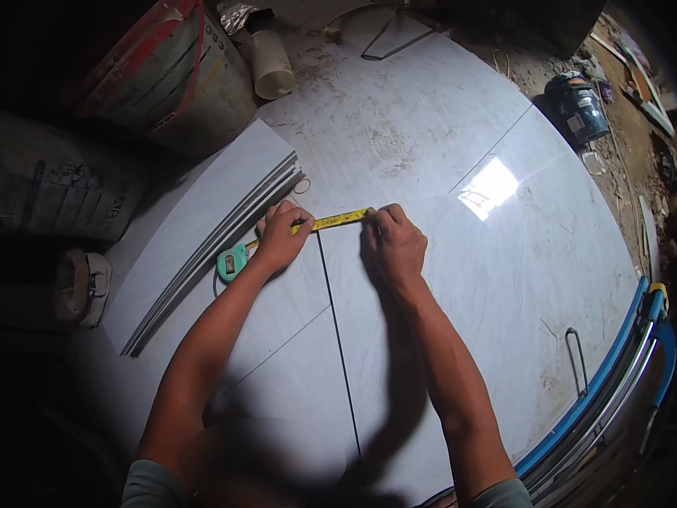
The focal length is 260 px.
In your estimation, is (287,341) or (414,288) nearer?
(414,288)

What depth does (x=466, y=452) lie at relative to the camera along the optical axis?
21.5 cm

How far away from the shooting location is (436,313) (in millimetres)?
358

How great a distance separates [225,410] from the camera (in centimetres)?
47.3

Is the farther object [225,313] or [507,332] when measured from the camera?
[507,332]

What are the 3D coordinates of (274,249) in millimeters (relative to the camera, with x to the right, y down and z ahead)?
(-99, -8, 399)

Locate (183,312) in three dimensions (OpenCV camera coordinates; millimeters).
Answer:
(-363, 134, 525)

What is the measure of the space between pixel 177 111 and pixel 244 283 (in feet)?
1.03

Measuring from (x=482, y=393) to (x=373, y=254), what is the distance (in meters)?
0.27

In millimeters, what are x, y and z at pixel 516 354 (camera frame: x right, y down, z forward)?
(354, 186, 394)

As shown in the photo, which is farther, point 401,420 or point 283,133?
point 283,133

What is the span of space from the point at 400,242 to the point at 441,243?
0.11 metres

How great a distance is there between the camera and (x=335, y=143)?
0.48 metres

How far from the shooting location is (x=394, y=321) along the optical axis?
42.1 centimetres

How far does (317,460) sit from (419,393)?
10.67 inches

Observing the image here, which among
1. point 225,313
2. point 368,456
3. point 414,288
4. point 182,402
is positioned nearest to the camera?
point 182,402

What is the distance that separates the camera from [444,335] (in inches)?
12.97

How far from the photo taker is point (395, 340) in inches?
16.83

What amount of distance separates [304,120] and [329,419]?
61.2 centimetres

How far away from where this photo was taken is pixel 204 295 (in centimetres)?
52.5

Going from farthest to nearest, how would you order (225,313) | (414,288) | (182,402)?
(414,288) > (225,313) > (182,402)

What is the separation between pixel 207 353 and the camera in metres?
0.28

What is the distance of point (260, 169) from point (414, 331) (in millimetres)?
344
